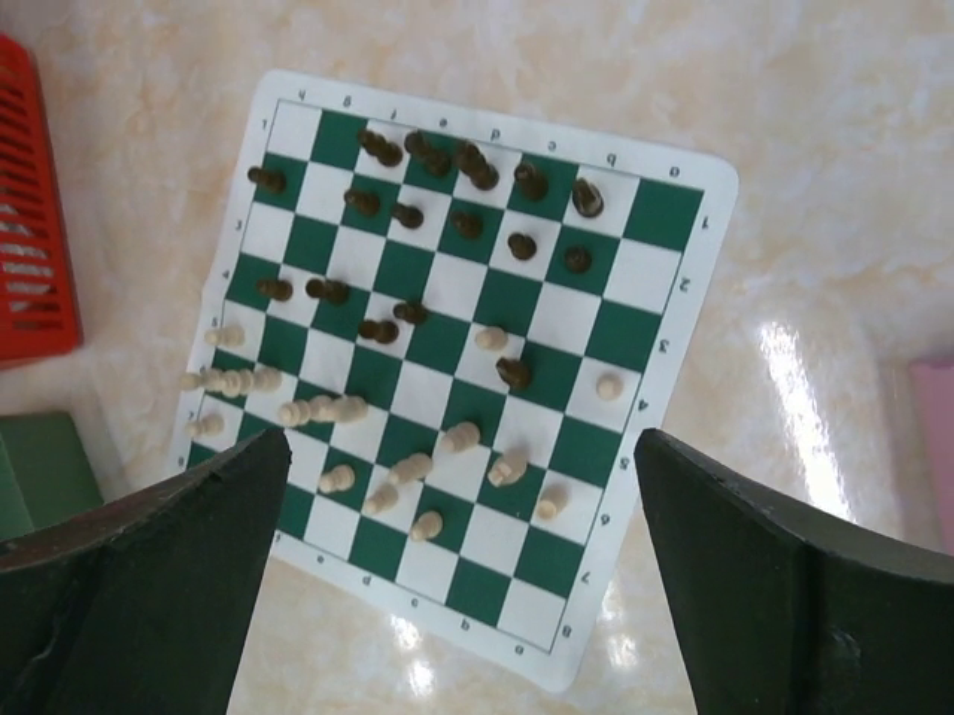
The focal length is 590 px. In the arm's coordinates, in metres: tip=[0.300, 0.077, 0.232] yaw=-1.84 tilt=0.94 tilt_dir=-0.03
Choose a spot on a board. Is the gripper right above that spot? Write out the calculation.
Board: at (509, 581)
Spot straight below the gripper: (576, 407)
Gap right in the picture ≈ -0.044 m
Gap up in the picture ≈ -0.113 m
Picture right, in the arm's axes = (cos(yaw), sin(yaw)) = (cos(-1.84), sin(-1.84)) = (-0.266, -0.964)
Picture up, in the arm's axes = (-sin(yaw), cos(yaw)) = (0.964, -0.266)
Move = gap right × picture right + gap up × picture up = -0.044 × (-0.266, -0.964) + (-0.113) × (0.964, -0.266) = (-0.097, 0.072) m
Goal = tip + move = (0.300, 0.077) + (-0.097, 0.072) = (0.203, 0.149) m
Length of the move = √((-0.097)² + 0.072²) = 0.121 m
Lined up (within 0.02 m)? 0.121 ≥ 0.02, so no
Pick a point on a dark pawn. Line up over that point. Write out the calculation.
Dark pawn: at (270, 179)
Spot straight below the gripper: (576, 407)
Gap right in the picture ≈ -0.205 m
Gap up in the picture ≈ 0.153 m
Picture right, in the arm's axes = (cos(yaw), sin(yaw)) = (cos(-1.84), sin(-1.84)) = (-0.266, -0.964)
Picture up, in the arm's axes = (-sin(yaw), cos(yaw)) = (0.964, -0.266)
Move = gap right × picture right + gap up × picture up = -0.205 × (-0.266, -0.964) + 0.153 × (0.964, -0.266) = (0.202, 0.157) m
Goal = tip + move = (0.300, 0.077) + (0.202, 0.157) = (0.502, 0.234) m
Length of the move = √(0.202² + 0.157²) = 0.256 m
Lined up before the move (within 0.02 m)? 0.256 ≥ 0.02, so no
